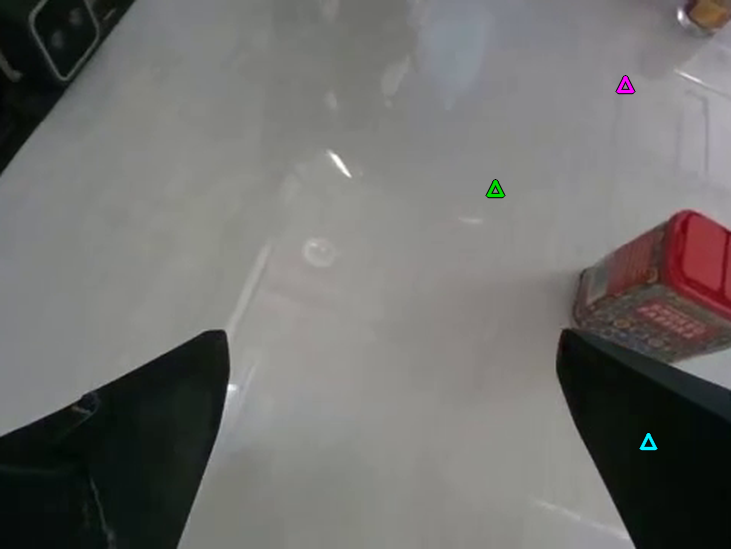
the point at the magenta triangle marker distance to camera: 395 millimeters
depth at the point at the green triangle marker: 325 millimeters
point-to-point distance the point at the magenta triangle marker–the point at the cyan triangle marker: 395 millimeters
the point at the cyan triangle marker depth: 81 millimeters
